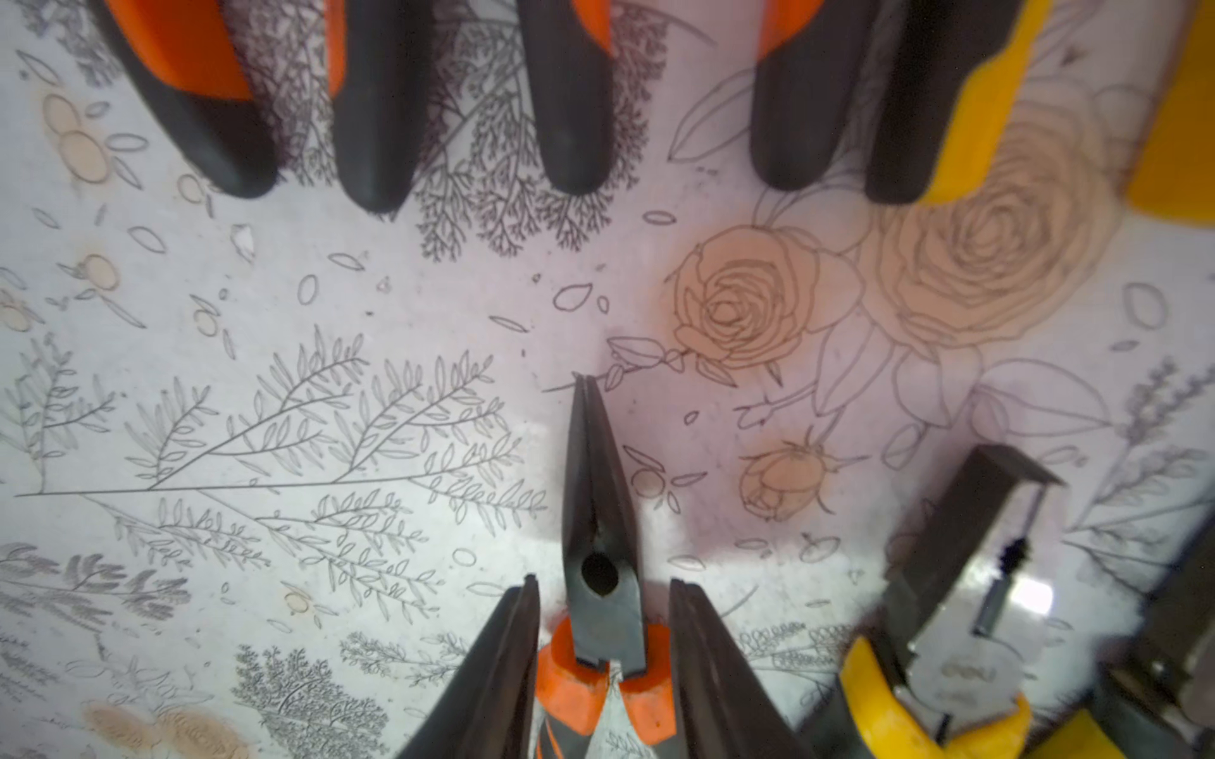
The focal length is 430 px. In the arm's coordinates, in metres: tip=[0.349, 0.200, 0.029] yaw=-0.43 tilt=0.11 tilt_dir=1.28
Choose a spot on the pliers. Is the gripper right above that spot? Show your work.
Pliers: pixel (926, 697)
Spot straight below the gripper: (600, 601)
Offset right in the picture ~ 0.072 m
Offset up in the picture ~ -0.014 m
Picture right, in the arm's axes = (cos(yaw), sin(yaw)) = (cos(-0.43), sin(-0.43)) = (0.909, -0.417)
Picture up, in the arm's axes = (-sin(yaw), cos(yaw)) = (0.417, 0.909)
Move = offset right * picture right + offset up * picture up = 0.072 * (0.909, -0.417) + (-0.014) * (0.417, 0.909) = (0.060, -0.043) m
Goal = tip + move = (0.349, 0.200) + (0.060, -0.043) = (0.409, 0.157) m
Distance to move = sqrt(0.060**2 + (-0.043)**2) = 0.074 m
Lined up (within 0.02 m)? 0.074 >= 0.02, so no
